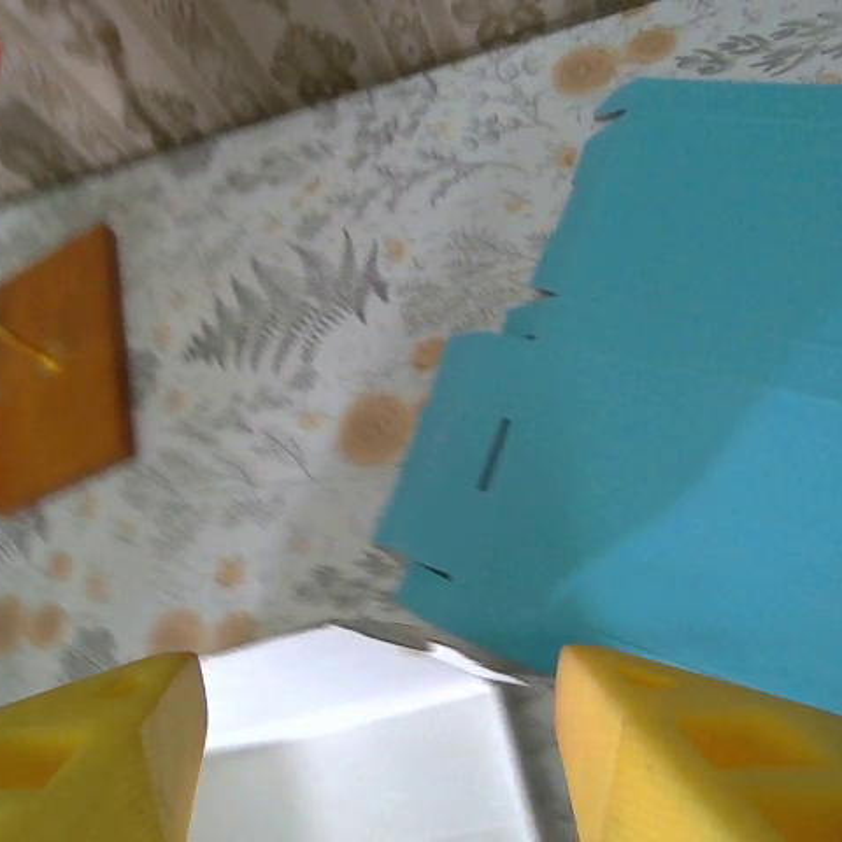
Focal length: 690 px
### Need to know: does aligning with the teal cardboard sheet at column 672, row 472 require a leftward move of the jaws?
No

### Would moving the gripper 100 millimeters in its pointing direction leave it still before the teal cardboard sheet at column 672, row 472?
Yes

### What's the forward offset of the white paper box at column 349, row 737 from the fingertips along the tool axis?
Still 176 millimeters.

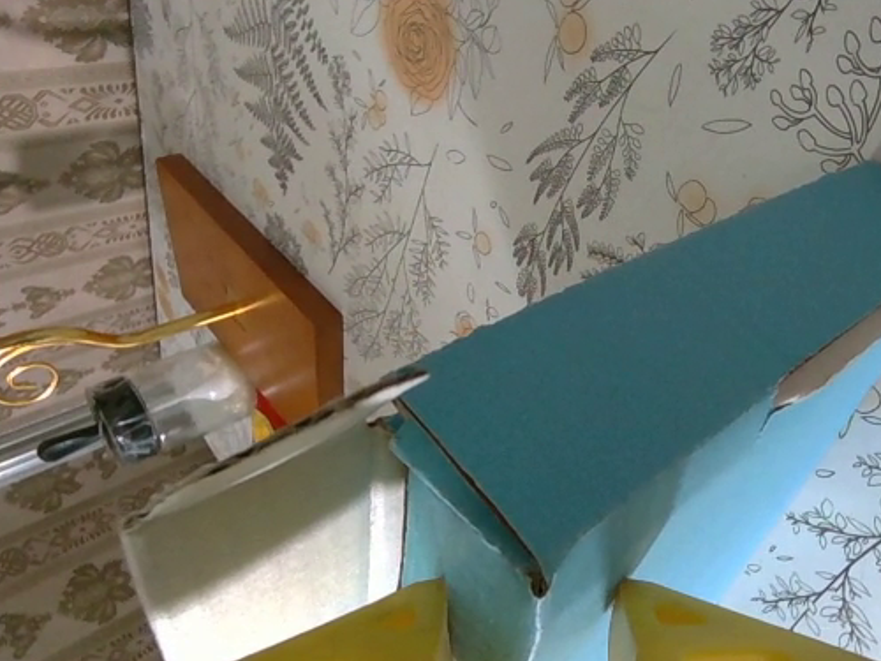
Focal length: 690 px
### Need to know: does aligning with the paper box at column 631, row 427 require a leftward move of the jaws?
No

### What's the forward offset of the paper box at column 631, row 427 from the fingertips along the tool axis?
Still 5 millimeters.

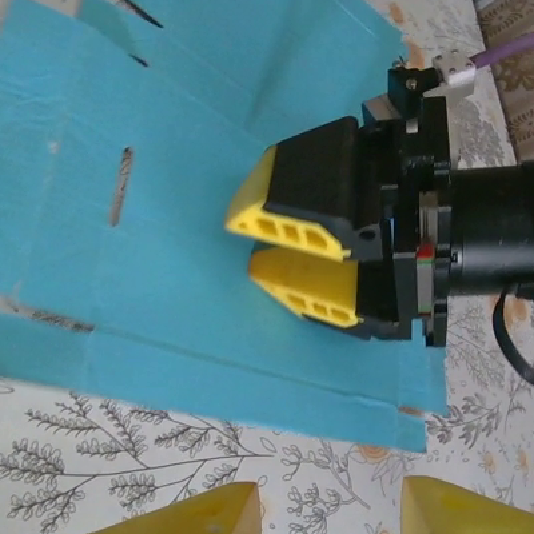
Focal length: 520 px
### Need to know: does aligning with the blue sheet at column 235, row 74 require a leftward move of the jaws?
Yes

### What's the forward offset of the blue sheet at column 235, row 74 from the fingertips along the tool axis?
Still 256 millimeters.

